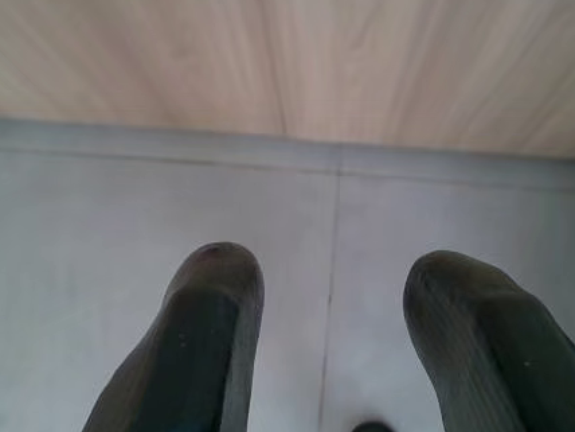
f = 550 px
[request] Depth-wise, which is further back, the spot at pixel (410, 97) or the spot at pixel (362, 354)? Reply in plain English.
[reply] The spot at pixel (362, 354), it's more distant.
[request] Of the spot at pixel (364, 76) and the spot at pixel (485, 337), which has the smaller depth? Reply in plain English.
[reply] It's the spot at pixel (485, 337).
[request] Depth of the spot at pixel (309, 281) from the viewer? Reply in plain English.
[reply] Looks like 68.0 centimetres.
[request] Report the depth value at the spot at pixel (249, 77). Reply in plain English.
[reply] 52.6 centimetres or so.
